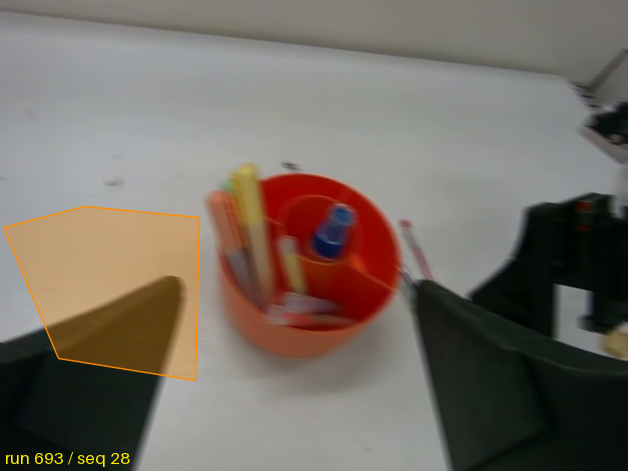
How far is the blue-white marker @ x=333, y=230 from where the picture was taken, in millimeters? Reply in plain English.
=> The image puts the blue-white marker @ x=333, y=230 at a depth of 253 millimeters.
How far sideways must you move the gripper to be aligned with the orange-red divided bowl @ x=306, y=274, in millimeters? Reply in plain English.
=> I need to move sideways to line up with the orange-red divided bowl @ x=306, y=274, and the move is 3 millimeters right.
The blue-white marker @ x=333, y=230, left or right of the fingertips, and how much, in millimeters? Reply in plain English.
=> Compared with the fingertips, the blue-white marker @ x=333, y=230 sits off to the side by 21 millimeters right.
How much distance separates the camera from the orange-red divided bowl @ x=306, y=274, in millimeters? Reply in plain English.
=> The image puts the orange-red divided bowl @ x=306, y=274 at a depth of 279 millimeters.
